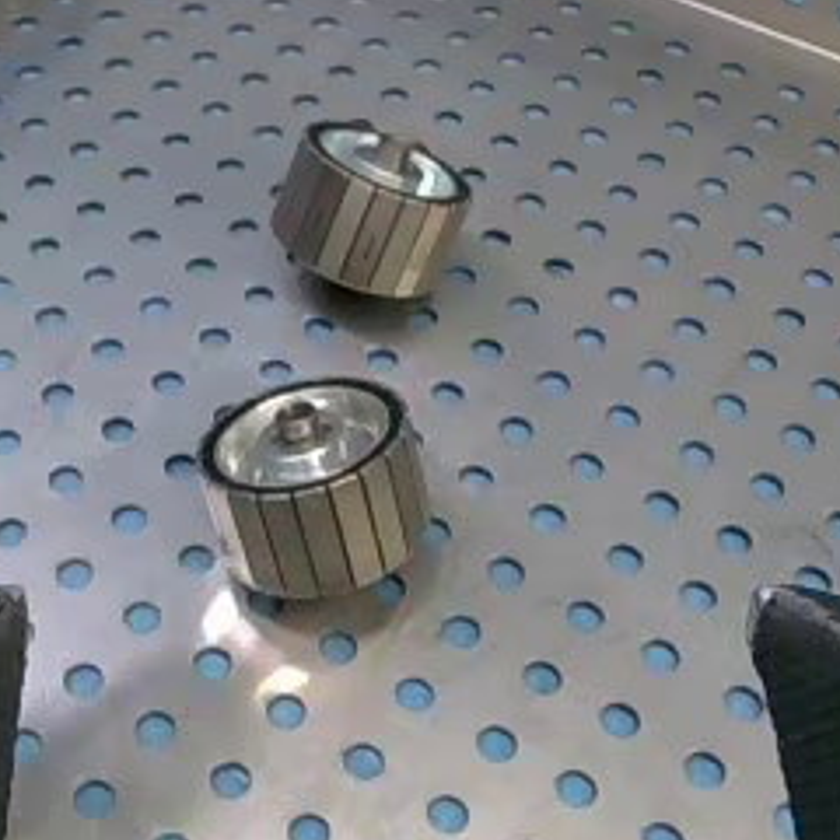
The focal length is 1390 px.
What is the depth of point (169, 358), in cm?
27.7
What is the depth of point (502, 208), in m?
0.31
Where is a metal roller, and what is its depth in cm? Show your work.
Location: (309, 467)
Edges: (214, 520), (423, 459)
Size in the image = sqrt((423 - 214)^2 + (520 - 459)^2) = 218 px
Physical size: about 3.5 cm
Distance from the camera = focal length * physical size / size in the image = 1390 * 3.5 / 218 = 22.3 cm
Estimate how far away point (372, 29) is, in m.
0.35
